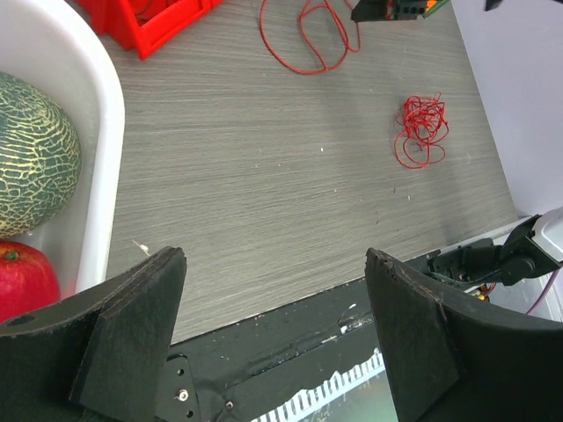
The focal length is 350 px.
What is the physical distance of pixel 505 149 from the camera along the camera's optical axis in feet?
2.608

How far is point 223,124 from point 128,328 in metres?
0.357

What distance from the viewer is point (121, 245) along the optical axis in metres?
0.334

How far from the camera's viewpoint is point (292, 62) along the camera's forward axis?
0.501 metres

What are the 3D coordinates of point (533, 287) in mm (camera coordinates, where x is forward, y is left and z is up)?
(731, -538, -161)

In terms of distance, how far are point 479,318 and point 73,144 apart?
10.62 inches

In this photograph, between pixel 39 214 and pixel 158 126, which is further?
pixel 158 126

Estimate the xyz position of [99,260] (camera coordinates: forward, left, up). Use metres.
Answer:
(0.198, 0.105, -0.028)

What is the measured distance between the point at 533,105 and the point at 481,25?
0.756ft

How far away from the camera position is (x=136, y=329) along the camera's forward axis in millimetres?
97

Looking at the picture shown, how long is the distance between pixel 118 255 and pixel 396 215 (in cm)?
40.6

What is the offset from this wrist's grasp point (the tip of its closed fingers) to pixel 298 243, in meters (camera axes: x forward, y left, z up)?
(0.293, -0.024, -0.021)

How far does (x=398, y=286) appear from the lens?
108 mm

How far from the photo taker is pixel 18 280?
22.7 centimetres

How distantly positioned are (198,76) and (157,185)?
149mm

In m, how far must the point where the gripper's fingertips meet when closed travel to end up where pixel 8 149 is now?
0.179

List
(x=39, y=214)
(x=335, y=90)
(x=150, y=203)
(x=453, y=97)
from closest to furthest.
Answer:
(x=39, y=214), (x=150, y=203), (x=335, y=90), (x=453, y=97)

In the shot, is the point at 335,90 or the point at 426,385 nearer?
the point at 426,385

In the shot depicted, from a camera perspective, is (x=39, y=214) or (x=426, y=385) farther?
(x=39, y=214)

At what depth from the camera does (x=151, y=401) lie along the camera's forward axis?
0.110 m

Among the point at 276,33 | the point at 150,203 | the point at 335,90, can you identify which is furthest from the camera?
the point at 335,90

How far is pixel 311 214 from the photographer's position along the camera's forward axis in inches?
18.19

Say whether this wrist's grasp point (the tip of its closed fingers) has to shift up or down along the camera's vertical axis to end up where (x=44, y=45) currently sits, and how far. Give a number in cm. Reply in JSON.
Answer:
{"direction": "up", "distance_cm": 12.8}

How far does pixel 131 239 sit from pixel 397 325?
29.6 cm

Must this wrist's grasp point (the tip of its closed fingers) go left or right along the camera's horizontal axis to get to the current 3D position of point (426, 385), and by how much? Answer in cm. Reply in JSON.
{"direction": "right", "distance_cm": 4.0}

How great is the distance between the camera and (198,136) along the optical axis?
40.0 centimetres

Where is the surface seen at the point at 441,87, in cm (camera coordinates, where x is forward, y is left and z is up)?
(70.5, -32.7, 25.8)
